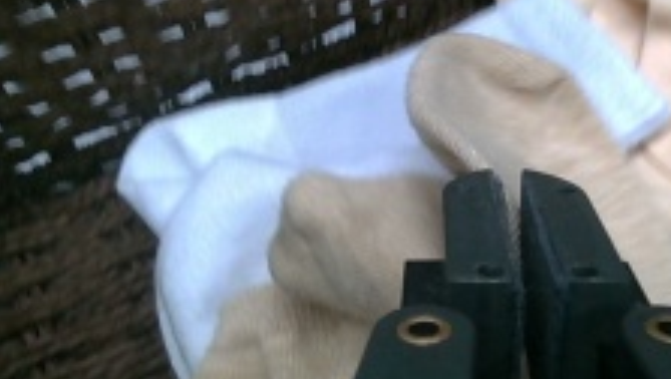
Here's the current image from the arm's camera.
| the beige sock at (329, 266) range from camera (meters) | 0.105 |
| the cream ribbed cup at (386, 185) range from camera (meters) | Cream ribbed cup not visible |
| true distance the surface at (317, 281) to the surface at (293, 37) (meters) | 0.123 |
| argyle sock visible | 0 |
